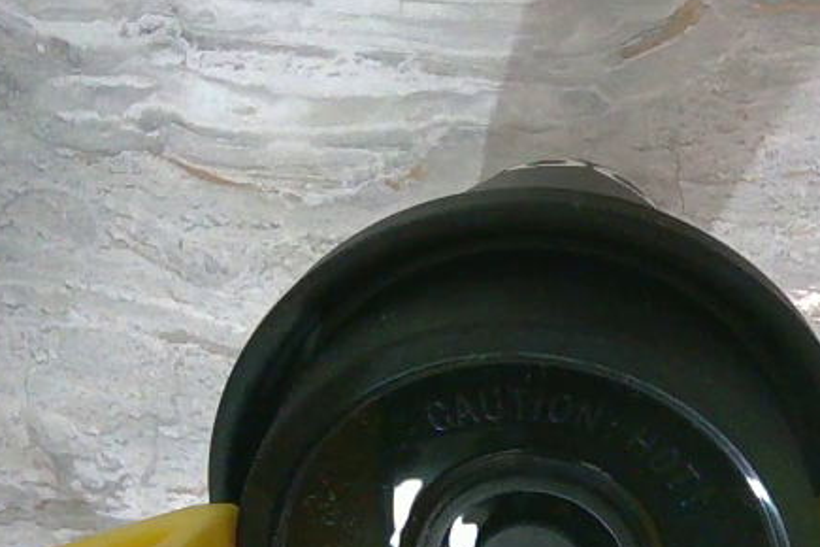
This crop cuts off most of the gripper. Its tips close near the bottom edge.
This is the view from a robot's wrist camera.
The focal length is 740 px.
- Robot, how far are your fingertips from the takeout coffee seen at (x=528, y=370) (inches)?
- 1.1 in.
